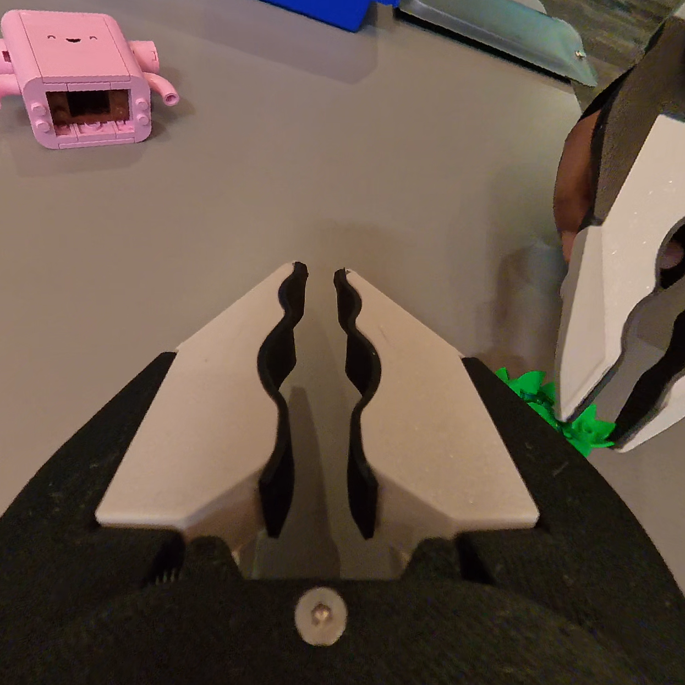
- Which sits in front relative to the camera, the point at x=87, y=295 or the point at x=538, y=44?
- The point at x=87, y=295.
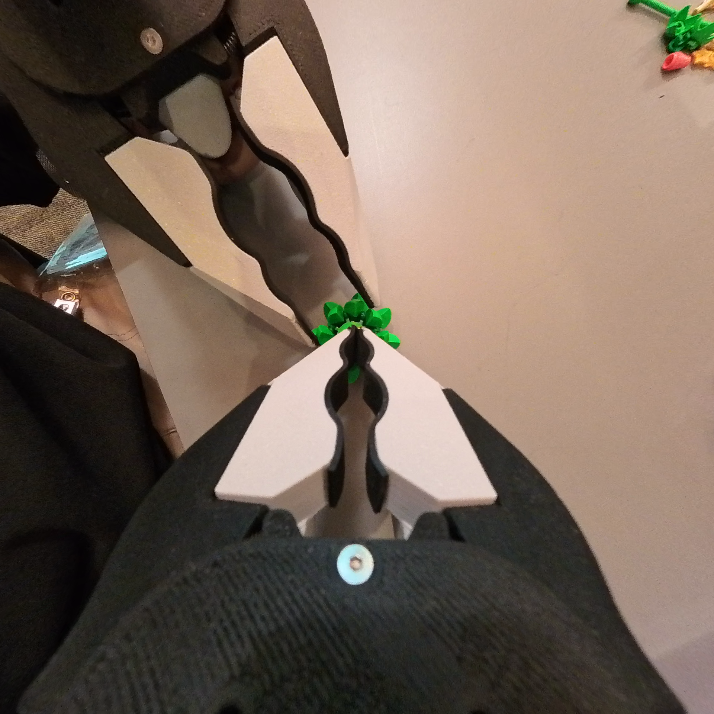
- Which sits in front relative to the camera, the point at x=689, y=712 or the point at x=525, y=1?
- The point at x=689, y=712.
